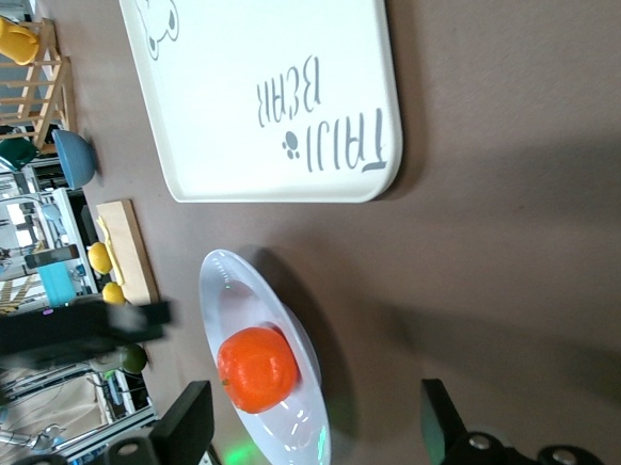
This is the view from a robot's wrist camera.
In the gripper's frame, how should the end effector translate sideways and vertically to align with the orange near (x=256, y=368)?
left 6.0 centimetres and down 6.6 centimetres
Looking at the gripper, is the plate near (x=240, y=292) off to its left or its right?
left
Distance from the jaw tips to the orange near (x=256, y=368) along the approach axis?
17.1 centimetres
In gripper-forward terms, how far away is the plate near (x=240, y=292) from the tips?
22.6 centimetres
